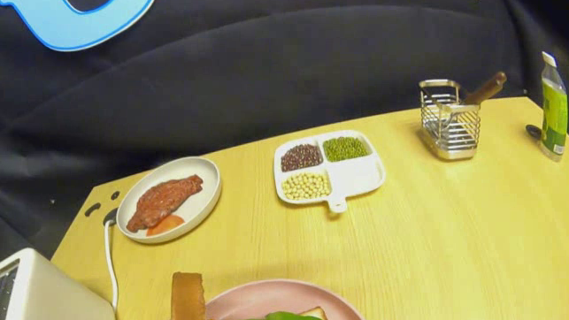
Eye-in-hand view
<question>Depth estimate for the divided bean dish at 328,167, please.</question>
<answer>approx. 42.5 cm</answer>
<question>Which is nearest the camera out of the spot at 238,195 and the spot at 346,196?</question>
<answer>the spot at 346,196</answer>
<question>I'd like the distance from the camera to the spot at 131,163.</question>
<answer>approx. 63.7 cm</answer>
<question>Measure the straight-line distance from the divided bean dish at 328,167 to the spot at 386,247.</question>
<answer>approx. 16.1 cm</answer>
<question>Is the spot at 324,86 further away from the camera than the spot at 330,312?</question>
<answer>yes</answer>
<question>Tell me how far into the scene the spot at 386,247 sits, measured from the camera.</question>
<answer>approx. 30.7 cm</answer>
